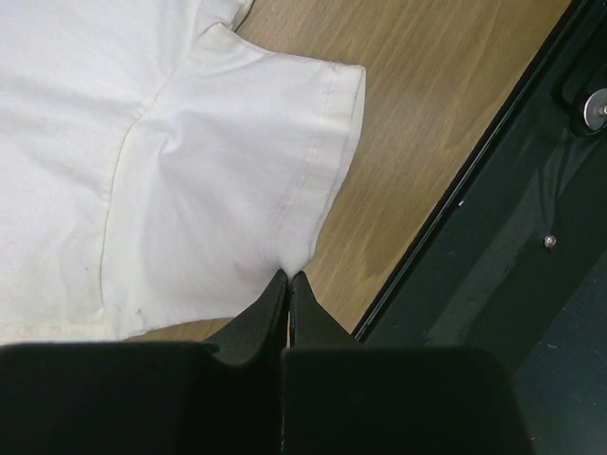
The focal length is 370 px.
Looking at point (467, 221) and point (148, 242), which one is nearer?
point (148, 242)

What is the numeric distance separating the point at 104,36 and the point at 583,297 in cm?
38.9

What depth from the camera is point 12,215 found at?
0.237m

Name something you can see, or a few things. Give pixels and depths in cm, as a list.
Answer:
- black base rail (493, 285): 28.1 cm

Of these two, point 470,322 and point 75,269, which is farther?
point 470,322

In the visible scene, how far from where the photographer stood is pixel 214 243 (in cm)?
22.2

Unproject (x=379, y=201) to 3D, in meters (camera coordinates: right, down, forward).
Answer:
(0.052, -0.022, 0.261)

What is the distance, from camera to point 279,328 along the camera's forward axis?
0.288 feet

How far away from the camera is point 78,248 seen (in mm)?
245

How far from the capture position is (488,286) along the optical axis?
28.1 centimetres

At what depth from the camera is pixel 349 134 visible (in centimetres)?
21.7

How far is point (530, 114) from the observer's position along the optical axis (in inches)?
10.21

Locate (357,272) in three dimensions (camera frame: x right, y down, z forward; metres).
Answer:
(0.037, 0.029, 0.270)

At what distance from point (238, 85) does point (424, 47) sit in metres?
0.126

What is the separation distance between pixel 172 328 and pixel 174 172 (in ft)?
0.364

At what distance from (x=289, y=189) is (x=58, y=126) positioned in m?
0.152

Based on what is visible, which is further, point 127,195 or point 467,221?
point 467,221

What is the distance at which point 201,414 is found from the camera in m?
0.038
